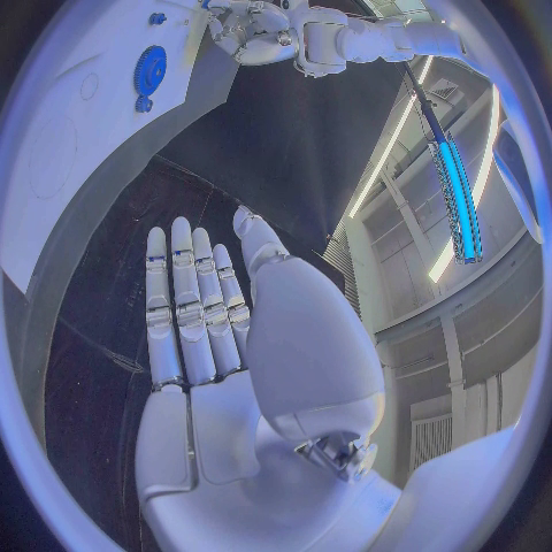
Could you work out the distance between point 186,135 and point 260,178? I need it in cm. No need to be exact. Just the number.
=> 49
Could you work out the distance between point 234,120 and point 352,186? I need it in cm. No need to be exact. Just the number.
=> 98
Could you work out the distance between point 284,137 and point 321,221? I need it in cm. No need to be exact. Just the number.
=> 59
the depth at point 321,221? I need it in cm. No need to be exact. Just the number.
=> 117
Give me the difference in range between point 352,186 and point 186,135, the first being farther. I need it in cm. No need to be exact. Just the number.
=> 45
